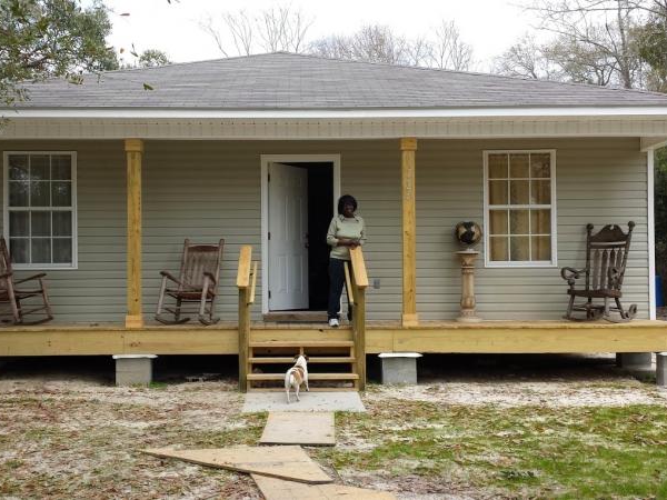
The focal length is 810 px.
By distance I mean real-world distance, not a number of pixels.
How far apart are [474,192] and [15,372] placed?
5.59 metres

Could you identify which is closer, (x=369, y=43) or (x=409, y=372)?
(x=409, y=372)

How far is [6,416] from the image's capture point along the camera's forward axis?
6.54 meters

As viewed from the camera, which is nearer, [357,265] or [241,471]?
[241,471]

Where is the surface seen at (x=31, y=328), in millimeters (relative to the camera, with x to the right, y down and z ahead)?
(-3049, 792, 8023)

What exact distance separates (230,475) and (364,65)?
8067 mm

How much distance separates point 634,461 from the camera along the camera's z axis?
5.28 m

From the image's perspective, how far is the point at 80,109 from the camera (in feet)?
25.6

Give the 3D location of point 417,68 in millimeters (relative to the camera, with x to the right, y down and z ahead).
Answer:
(1175, -2551, 11421)

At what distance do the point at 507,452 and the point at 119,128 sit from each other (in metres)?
5.06

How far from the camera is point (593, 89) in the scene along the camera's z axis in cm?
943

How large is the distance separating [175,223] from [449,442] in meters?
4.81

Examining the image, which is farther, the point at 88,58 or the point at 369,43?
the point at 369,43

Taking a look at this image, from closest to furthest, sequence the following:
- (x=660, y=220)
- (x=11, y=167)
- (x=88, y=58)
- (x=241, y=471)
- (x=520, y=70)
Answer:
(x=241, y=471), (x=88, y=58), (x=11, y=167), (x=660, y=220), (x=520, y=70)

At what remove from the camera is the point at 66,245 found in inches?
365

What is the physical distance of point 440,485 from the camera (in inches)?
188

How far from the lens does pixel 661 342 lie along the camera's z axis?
325 inches

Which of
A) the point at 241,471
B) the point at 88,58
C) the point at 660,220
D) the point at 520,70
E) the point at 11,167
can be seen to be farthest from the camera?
the point at 520,70

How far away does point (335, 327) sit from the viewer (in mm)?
8160

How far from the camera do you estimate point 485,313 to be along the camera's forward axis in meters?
9.48

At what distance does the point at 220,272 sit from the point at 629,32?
17.0 metres

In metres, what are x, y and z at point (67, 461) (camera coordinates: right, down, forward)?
(-1.72, 1.37, 5.16)

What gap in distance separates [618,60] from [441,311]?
663 inches
